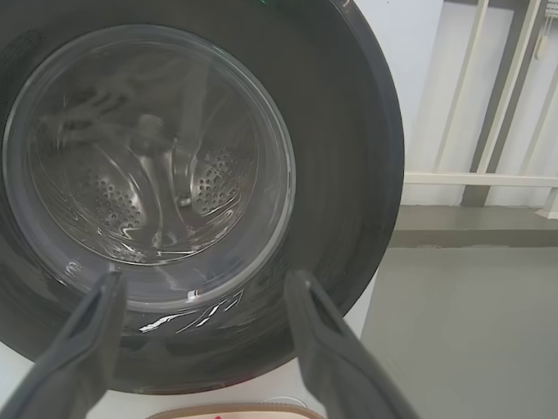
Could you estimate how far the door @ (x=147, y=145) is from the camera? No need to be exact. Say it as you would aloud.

Four hundred forty-six millimetres.

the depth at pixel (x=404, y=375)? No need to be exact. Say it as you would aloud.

Nine hundred twenty-two millimetres.

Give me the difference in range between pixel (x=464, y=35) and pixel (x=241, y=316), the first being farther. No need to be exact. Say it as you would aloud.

Nine hundred forty-two millimetres.

